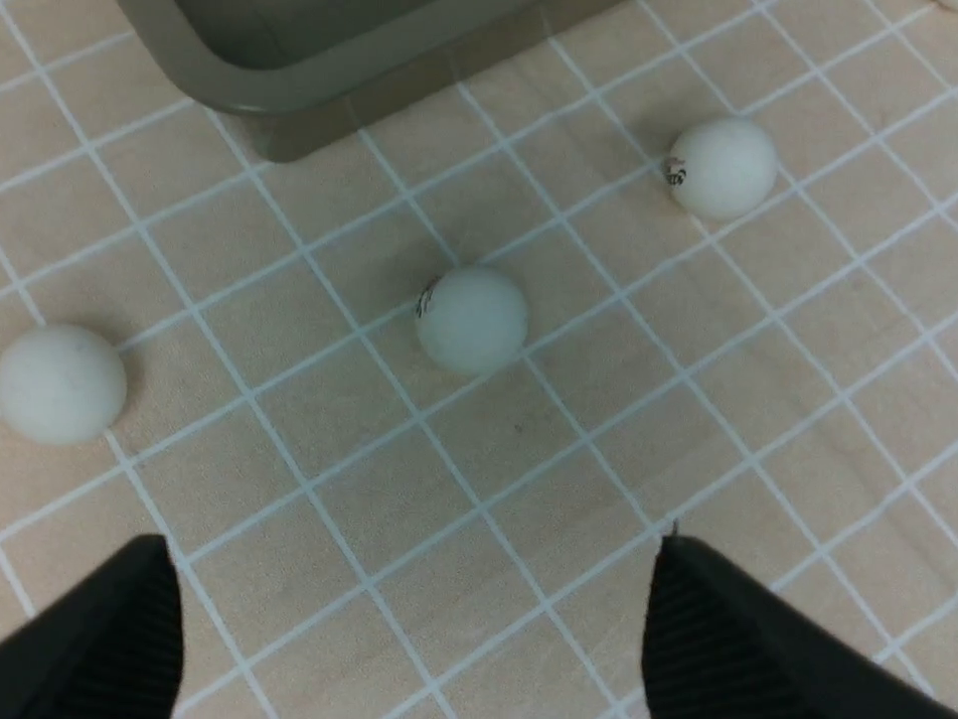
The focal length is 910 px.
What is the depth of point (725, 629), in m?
0.097
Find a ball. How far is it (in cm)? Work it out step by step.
Position in the image: (58, 376)
Edges: (60, 325), (60, 444)
Apparent span = 444 − 325 = 119 px
True span ≈ 3.8 cm
Distance = focal length × true span / apparent span = 910 × 3.8 / 119 = 29.1 cm
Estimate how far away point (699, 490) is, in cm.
33.0
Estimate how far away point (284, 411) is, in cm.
32.3
